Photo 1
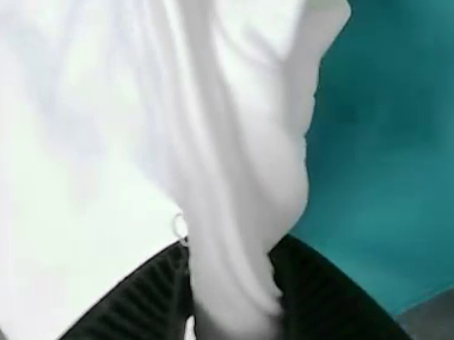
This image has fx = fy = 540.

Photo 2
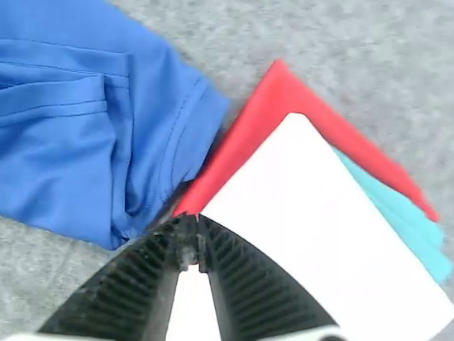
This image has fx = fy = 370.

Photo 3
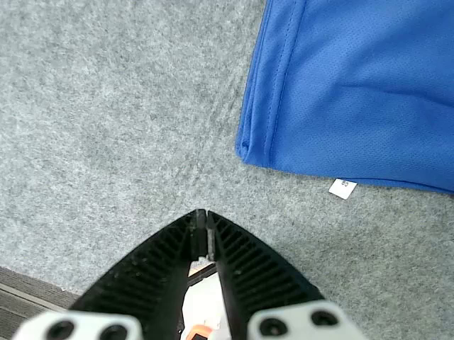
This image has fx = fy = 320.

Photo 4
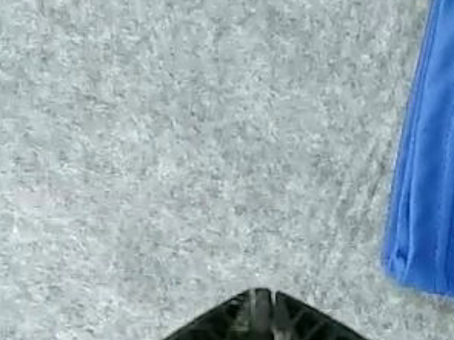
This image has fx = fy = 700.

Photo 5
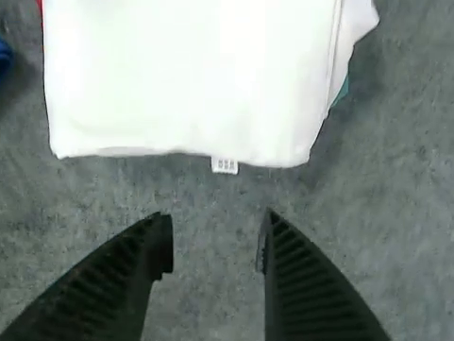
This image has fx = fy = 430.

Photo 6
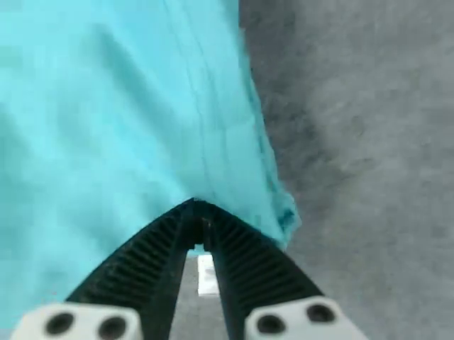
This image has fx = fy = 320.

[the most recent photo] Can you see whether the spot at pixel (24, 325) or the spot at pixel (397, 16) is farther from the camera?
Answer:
the spot at pixel (397, 16)
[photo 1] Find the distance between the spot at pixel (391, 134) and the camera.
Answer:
18.9 cm
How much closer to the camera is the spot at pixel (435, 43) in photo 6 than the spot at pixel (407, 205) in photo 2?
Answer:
12.2 cm
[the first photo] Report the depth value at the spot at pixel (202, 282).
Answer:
11.8 cm
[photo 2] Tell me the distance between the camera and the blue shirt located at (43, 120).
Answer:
20.4 cm
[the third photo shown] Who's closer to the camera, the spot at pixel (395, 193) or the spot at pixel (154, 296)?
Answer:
the spot at pixel (154, 296)
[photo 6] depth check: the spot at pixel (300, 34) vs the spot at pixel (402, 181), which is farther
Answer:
the spot at pixel (402, 181)
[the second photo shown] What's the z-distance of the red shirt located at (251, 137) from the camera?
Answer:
23.8 cm
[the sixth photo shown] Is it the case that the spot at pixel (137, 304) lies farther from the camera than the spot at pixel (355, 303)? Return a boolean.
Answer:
false
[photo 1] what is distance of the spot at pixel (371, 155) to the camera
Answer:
19.2 cm
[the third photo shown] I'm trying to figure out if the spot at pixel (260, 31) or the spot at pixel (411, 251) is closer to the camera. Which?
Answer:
the spot at pixel (260, 31)
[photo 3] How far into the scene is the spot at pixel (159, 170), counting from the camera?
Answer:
22.1 cm
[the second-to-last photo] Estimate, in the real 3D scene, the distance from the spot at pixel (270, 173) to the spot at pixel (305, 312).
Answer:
20.5 cm
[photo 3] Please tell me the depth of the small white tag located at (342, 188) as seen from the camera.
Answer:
21.6 cm
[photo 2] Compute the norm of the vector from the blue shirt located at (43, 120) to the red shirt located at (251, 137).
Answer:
12.0 cm
